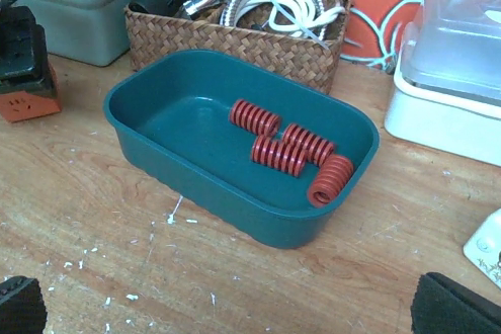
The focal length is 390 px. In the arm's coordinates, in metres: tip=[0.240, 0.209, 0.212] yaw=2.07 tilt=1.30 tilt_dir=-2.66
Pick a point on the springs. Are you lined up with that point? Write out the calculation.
Springs: at (294, 148)
Spot straight below the gripper: below the image
Offset right in the image ≈ 0.071 m
Offset up in the image ≈ 0.247 m
Image right, in the arm's axes = (cos(yaw), sin(yaw)) = (cos(2.07), sin(2.07)) = (-0.479, 0.878)
Image up, in the arm's axes = (-sin(yaw), cos(yaw)) = (-0.878, -0.479)
Move = offset right × image right + offset up × image up = 0.071 × (-0.479, 0.878) + 0.247 × (-0.878, -0.479) = (-0.251, -0.056) m
Target = tip + move = (0.240, 0.209) + (-0.251, -0.056) = (-0.011, 0.153) m
Distance to move = √((-0.251)² + (-0.056)²) = 0.257 m
Lined up (within 0.02 m)? 0.257 ≥ 0.02, so no
